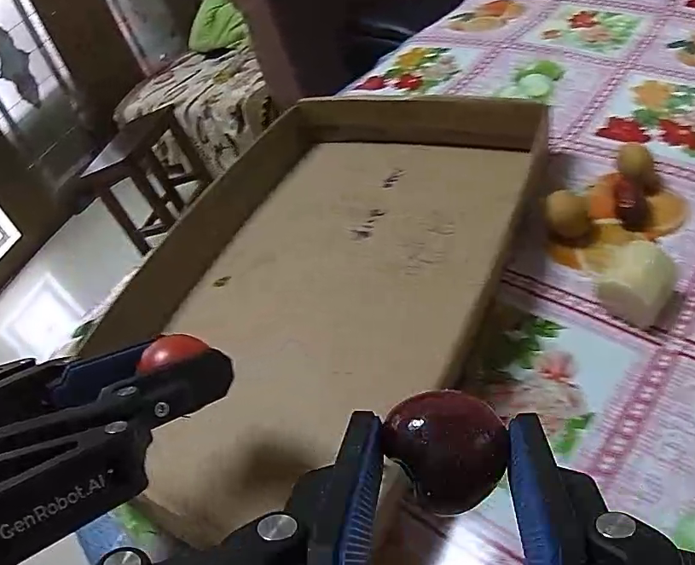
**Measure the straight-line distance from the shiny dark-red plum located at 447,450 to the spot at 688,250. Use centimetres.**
20.1 cm

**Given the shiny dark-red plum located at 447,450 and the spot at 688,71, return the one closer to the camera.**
The shiny dark-red plum located at 447,450

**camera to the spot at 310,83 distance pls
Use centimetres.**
145.4 cm

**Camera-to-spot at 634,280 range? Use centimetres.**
20.1 cm

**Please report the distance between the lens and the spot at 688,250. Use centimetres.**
23.0 cm

